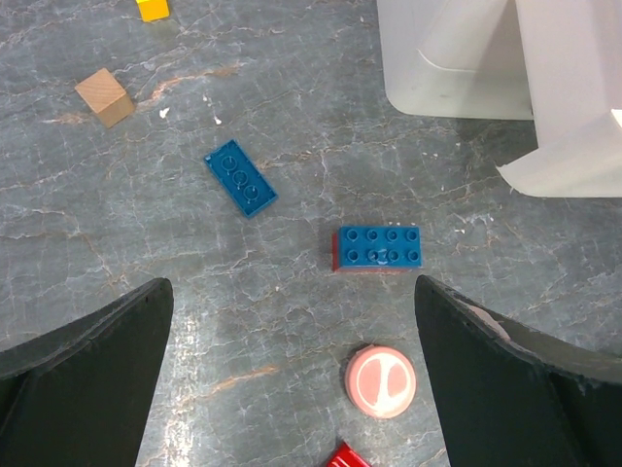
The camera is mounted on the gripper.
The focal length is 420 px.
Which side of the blue brick @ (249, 189), right or left from the camera's view, can a gripper come in from sideways with no risk of bumping the round pink disc?
left

For someone facing the camera, would it be right to tell them the round pink disc is on their right compared to the wooden cube @ (100, 89)?
no

Moving the blue brick @ (249, 189) only sideways to close the gap with the wooden cube @ (100, 89), does it go right or left?
left

